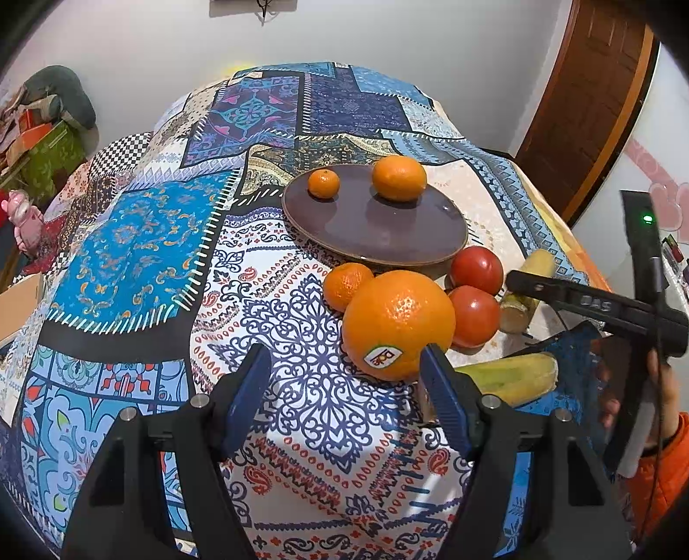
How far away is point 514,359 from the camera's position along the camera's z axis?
0.145 metres

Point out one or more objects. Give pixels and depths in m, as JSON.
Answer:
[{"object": "sticker", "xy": [383, 358], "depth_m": 0.133}, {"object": "plate", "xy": [381, 242], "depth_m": 0.245}, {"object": "tablecloth", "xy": [141, 242], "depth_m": 0.215}]

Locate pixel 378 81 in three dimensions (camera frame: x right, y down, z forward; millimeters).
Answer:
(83, -491, 528)

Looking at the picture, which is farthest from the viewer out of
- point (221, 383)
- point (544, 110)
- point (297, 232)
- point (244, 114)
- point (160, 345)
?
point (544, 110)

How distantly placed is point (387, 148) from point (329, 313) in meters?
0.335

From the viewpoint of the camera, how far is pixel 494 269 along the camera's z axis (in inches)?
7.74

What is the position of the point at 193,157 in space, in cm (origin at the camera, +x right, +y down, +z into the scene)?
(-24.8, -20.0, 35.7)

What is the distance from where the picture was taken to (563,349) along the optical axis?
0.599 ft

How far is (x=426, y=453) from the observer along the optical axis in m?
0.125

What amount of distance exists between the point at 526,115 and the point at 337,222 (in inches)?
92.21

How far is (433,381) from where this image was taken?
0.310 feet

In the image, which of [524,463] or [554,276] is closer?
[524,463]

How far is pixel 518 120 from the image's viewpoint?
158.0 centimetres

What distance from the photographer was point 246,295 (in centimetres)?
19.6

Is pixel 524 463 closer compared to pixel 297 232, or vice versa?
pixel 524 463

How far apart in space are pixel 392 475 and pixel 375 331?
7.9 centimetres

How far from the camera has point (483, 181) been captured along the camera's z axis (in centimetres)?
32.2

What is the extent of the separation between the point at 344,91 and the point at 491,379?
582 millimetres
